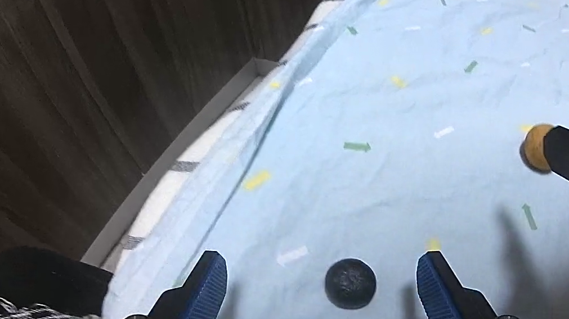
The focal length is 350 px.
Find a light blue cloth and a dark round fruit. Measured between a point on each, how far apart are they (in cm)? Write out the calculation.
Light blue cloth: pixel (438, 101), depth ≈ 20.8 cm
Dark round fruit: pixel (350, 283), depth ≈ 13.7 cm
Offset across the image ≈ 10.9 cm
Depth offset = 20.8 - 13.7 = 7.1 cm
Distance = sqrt(offset across the image^2 + depth offset^2) = sqrt(10.9^2 + 7.1^2) = 13.0 cm
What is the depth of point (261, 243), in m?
0.157
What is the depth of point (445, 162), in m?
0.181
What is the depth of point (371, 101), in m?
0.210
